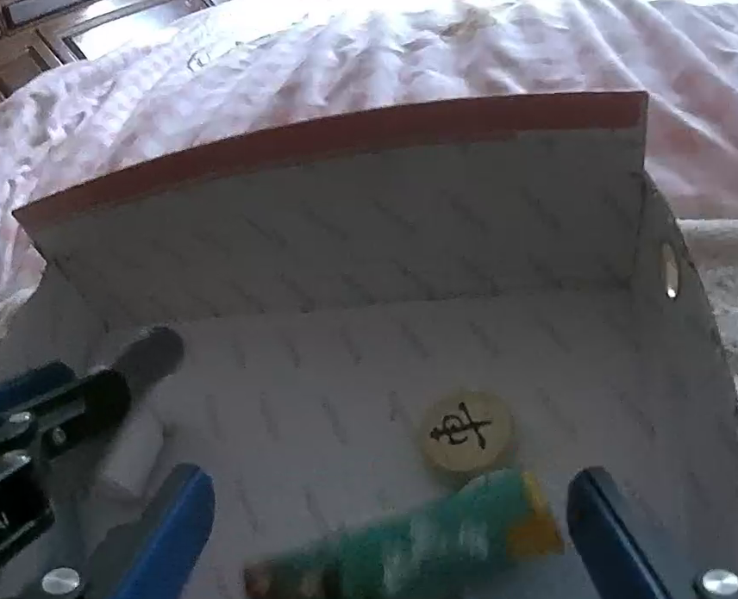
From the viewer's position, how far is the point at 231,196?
0.195 metres

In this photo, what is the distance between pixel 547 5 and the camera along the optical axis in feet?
1.343

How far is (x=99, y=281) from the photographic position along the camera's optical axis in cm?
24.7

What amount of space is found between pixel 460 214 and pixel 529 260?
0.111 feet

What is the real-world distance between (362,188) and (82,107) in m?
0.672

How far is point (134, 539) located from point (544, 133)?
15.0 centimetres

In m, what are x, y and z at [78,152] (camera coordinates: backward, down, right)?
(-0.563, -0.184, -0.358)

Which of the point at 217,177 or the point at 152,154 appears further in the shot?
the point at 152,154

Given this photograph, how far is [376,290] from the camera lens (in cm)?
22.1

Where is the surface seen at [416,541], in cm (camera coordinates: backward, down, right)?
(-11.1, 5.5, 1.1)

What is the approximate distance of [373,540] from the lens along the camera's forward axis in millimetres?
115

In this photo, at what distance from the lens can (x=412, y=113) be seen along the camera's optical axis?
15.6 centimetres

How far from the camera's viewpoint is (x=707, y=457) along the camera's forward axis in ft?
0.366

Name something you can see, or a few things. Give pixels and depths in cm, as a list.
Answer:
- box (341, 223): 19.7 cm
- blurred green tube (409, 552): 11.0 cm

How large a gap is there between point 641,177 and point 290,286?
14.8 cm

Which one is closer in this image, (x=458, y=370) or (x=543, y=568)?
(x=543, y=568)

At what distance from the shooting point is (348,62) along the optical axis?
410 millimetres

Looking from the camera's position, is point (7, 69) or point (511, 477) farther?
point (7, 69)
